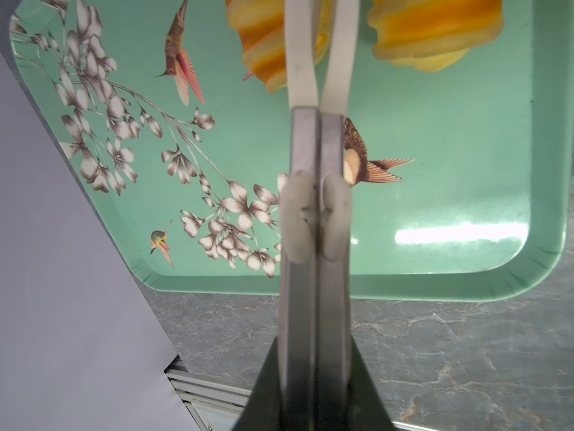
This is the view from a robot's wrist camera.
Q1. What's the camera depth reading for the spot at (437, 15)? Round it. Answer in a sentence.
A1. The spot at (437, 15) sits about 4 inches away.

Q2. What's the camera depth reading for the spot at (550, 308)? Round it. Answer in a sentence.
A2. The spot at (550, 308) sits about 6 inches away.

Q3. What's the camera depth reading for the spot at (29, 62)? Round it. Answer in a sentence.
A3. The spot at (29, 62) sits about 11 inches away.

